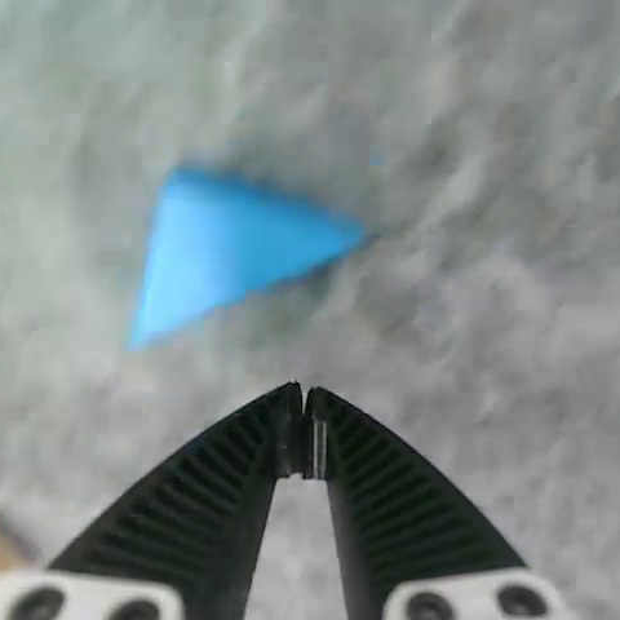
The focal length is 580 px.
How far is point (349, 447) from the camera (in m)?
0.108
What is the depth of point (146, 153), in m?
0.103
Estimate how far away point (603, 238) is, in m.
0.108
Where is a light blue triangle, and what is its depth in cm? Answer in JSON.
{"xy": [227, 249], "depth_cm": 11.2}
